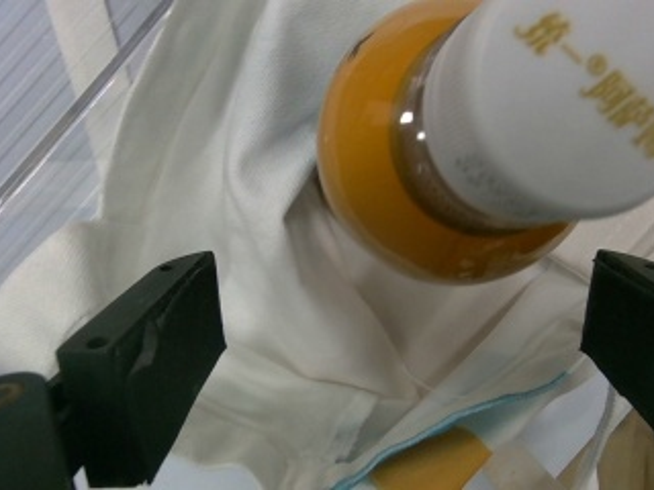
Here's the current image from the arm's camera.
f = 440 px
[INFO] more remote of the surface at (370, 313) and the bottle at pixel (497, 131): The surface at (370, 313).
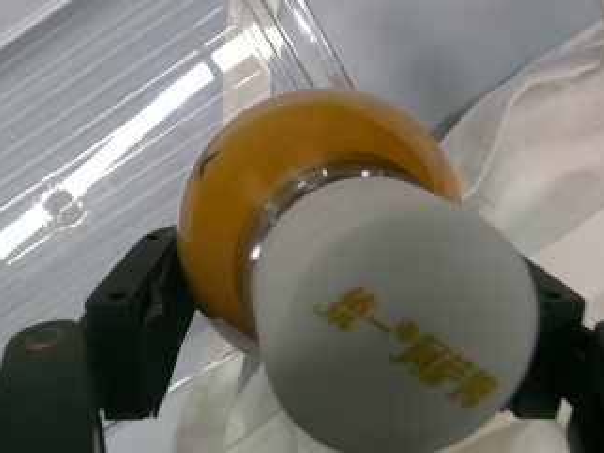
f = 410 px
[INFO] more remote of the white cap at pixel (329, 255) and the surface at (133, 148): The surface at (133, 148).
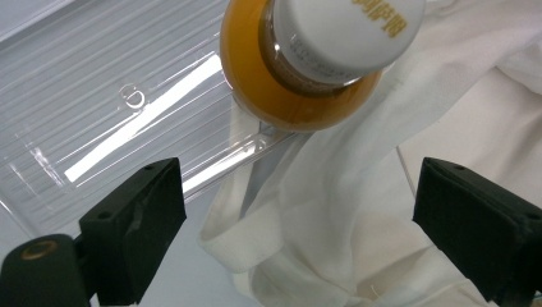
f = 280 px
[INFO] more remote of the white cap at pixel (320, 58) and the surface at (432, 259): The surface at (432, 259).
